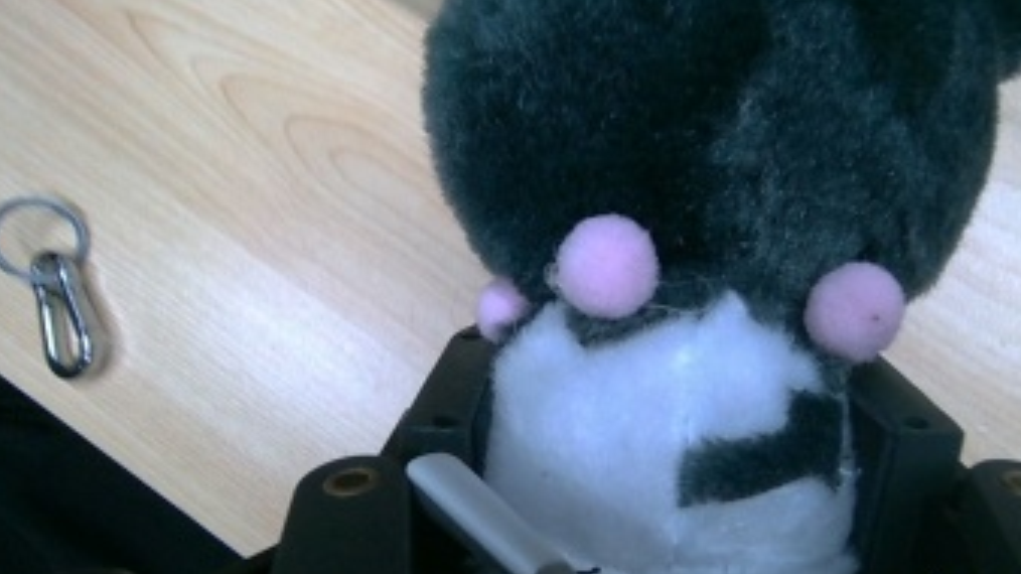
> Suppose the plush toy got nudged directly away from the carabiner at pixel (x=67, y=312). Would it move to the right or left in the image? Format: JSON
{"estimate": "right"}
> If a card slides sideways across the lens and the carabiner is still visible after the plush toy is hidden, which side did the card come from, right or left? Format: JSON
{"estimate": "right"}
